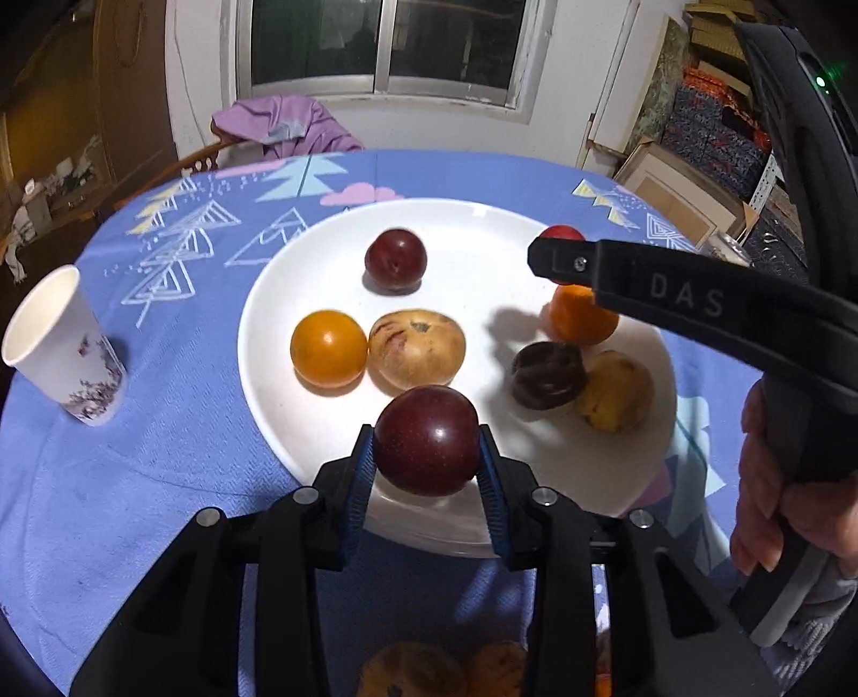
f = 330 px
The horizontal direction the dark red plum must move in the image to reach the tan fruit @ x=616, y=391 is right.
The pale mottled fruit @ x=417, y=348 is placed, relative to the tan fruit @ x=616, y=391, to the left in this shot.
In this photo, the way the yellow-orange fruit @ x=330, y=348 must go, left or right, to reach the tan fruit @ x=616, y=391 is right.
